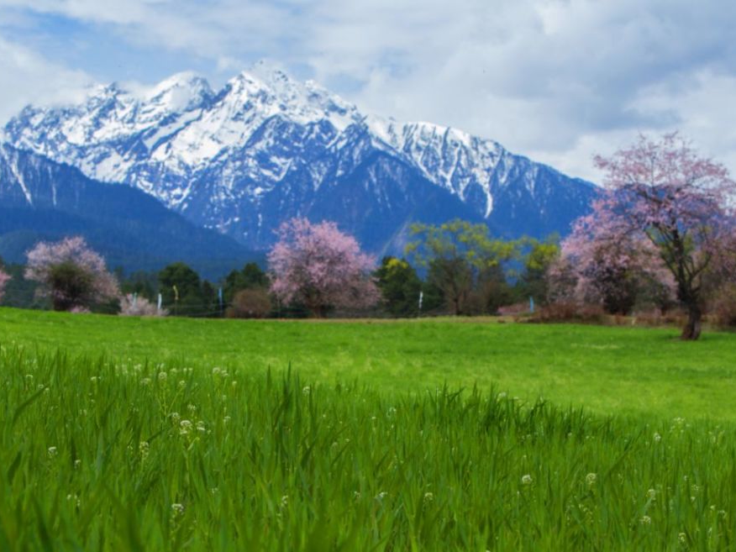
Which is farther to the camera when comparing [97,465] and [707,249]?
[707,249]

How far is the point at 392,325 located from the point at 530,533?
42997 millimetres

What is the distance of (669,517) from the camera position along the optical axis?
2559 millimetres

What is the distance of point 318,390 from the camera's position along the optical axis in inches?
228

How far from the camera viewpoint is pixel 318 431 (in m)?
3.58

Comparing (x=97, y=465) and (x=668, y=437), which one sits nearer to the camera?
(x=97, y=465)

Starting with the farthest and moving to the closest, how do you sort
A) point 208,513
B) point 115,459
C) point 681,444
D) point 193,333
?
point 193,333 > point 681,444 > point 115,459 > point 208,513

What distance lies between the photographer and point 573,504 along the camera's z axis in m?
2.78

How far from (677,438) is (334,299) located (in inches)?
2583

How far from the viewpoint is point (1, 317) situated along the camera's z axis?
105ft

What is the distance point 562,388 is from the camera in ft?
67.3

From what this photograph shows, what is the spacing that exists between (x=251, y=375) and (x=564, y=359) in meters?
23.4

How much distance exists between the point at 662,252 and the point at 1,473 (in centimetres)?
4019

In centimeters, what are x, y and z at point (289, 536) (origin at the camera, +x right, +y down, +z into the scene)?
(-18, 61, 174)

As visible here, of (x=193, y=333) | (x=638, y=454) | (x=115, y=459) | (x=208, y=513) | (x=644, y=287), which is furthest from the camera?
(x=644, y=287)

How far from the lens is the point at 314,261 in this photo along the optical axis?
7159 cm

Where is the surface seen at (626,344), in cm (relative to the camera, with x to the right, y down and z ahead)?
(1229, 328, 3515)

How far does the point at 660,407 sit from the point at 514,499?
1598 cm

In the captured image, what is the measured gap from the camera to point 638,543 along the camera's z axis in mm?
2286

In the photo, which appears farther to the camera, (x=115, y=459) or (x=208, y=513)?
(x=115, y=459)

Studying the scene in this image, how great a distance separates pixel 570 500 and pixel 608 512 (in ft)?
0.75

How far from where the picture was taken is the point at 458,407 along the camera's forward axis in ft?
16.9

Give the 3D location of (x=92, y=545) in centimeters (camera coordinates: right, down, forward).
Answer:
(-58, 57, 157)
